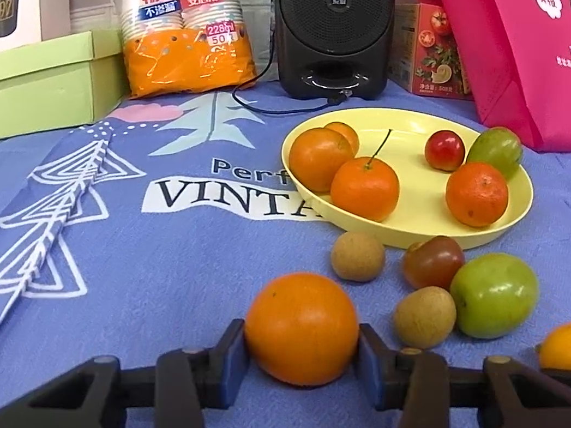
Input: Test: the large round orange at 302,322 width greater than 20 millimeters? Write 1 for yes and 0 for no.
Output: 1
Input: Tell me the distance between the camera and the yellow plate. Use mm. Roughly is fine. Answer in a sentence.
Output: From the lens, the yellow plate is about 252 millimeters away.
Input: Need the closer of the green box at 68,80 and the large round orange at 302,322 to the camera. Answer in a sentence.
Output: Between the green box at 68,80 and the large round orange at 302,322, the one more in the foreground is the large round orange.
